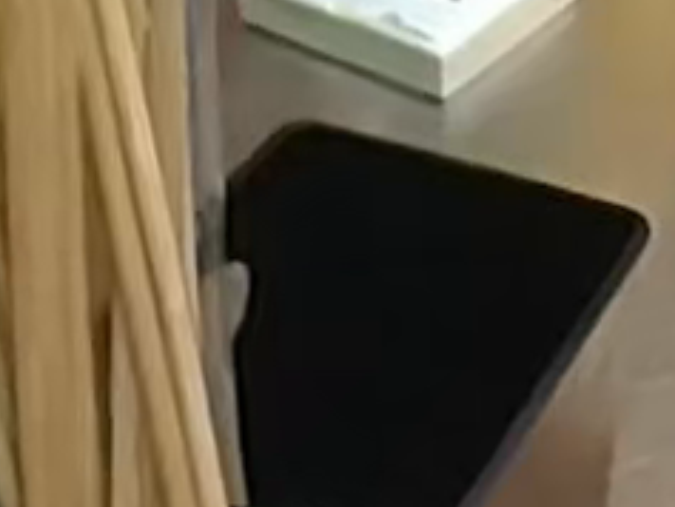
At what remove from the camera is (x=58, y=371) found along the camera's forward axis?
376 mm

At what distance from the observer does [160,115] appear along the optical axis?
1.245 feet

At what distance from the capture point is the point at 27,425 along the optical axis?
37.5cm

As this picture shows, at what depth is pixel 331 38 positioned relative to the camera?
0.726 m

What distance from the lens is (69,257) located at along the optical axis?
1.215ft

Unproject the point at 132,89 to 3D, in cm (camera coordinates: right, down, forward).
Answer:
(-3.9, -3.1, 37.3)

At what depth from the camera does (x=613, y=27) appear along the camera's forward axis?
0.818 meters

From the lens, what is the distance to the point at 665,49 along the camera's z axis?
820 millimetres

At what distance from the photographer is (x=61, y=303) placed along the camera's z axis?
1.218 feet

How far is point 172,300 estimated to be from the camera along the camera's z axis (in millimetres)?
380
